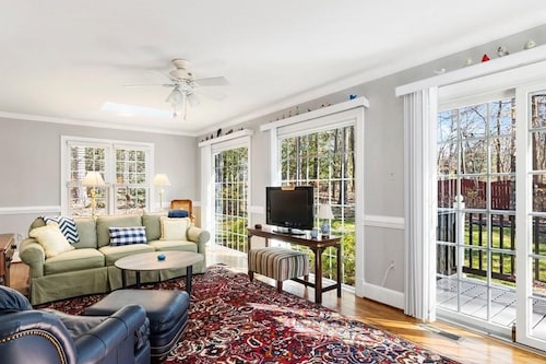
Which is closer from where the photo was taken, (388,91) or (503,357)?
(503,357)

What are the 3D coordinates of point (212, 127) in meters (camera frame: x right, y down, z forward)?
(-1.24, -1.10, 6.79)

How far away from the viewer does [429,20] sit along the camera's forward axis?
269 centimetres

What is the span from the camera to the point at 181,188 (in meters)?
7.32

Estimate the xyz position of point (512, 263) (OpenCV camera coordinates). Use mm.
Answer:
(2041, 703, 2853)

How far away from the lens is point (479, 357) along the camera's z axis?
8.00 feet

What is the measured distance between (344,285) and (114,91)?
12.9 feet

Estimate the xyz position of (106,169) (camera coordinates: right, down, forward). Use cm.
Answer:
(-327, -23, 645)

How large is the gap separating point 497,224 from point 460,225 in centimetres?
30

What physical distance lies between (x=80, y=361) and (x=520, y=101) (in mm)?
3394

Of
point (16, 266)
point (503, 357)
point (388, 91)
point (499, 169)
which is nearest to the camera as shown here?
point (503, 357)

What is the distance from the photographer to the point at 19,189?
564 centimetres

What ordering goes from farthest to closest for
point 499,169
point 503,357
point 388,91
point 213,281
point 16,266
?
point 16,266 → point 213,281 → point 388,91 → point 499,169 → point 503,357

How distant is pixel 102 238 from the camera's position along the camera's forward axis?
4.51 m

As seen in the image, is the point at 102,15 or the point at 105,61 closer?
the point at 102,15

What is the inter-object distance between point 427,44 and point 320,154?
72.0 inches

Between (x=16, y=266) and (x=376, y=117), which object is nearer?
(x=376, y=117)

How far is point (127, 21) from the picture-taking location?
260 cm

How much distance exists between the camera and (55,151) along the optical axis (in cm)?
596

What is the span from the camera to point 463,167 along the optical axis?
10.3ft

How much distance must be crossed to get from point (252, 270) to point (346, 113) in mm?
2278

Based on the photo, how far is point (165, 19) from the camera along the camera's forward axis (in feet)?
8.48

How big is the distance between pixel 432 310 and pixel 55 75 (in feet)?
15.6
